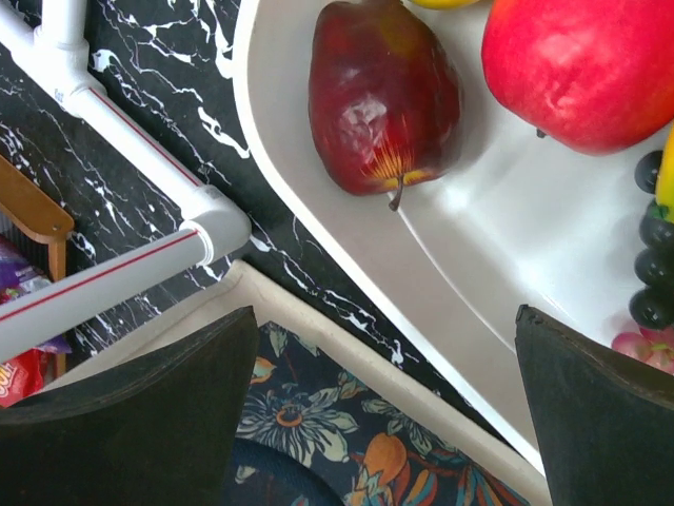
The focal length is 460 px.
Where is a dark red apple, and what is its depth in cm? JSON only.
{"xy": [384, 100], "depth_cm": 18.4}
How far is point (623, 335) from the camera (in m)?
0.234
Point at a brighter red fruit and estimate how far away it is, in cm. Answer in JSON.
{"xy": [601, 63], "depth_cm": 13.9}
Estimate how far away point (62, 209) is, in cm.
47.4
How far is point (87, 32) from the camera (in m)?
0.349
